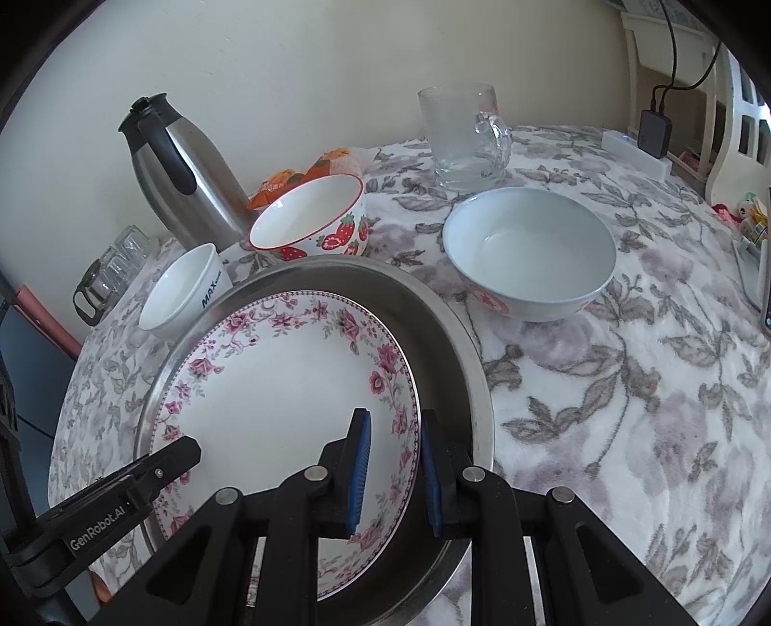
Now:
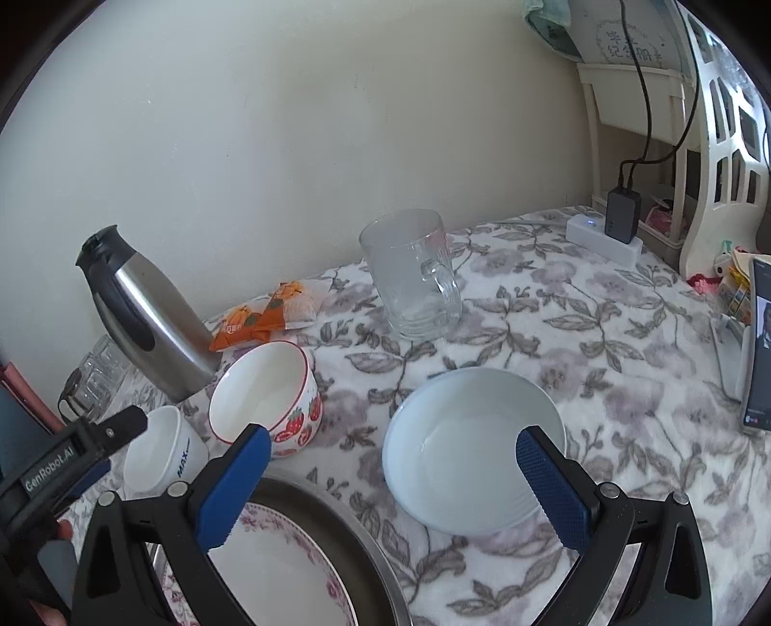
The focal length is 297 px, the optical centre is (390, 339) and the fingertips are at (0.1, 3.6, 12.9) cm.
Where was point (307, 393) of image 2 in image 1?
[361, 204]
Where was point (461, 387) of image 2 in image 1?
[520, 202]
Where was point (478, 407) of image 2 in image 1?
[537, 223]
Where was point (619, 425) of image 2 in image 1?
[656, 280]
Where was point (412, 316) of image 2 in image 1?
[459, 169]
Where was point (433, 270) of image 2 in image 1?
[489, 117]
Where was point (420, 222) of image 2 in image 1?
[473, 90]
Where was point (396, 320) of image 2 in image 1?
[443, 175]
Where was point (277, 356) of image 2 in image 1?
[331, 185]
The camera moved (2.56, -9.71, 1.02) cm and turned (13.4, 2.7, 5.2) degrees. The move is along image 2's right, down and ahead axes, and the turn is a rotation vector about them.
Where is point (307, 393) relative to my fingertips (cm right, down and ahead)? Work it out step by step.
Match in image 1: (361, 204)
Lens distortion: too large to triangulate
Depth ≈ 23.5 cm
Right of the camera ≈ -6.9 cm
Down from the camera ≈ 4.4 cm
Offset = (right, down, depth) − fingertips = (-6.9, 4.4, 23.5) − (0.1, 3.6, 12.9) = (-7.0, 0.8, 10.6) cm
Between the fingers? no
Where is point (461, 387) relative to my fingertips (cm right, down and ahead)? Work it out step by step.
Match in image 1: (520, 202)
Lens distortion: too large to triangulate
Depth ≈ 20.7 cm
Right of the camera ≈ 5.0 cm
Down from the camera ≈ 3.5 cm
Offset = (right, down, depth) − fingertips = (5.0, 3.5, 20.7) − (0.1, 3.6, 12.9) = (4.9, -0.1, 7.8) cm
Between the fingers? no
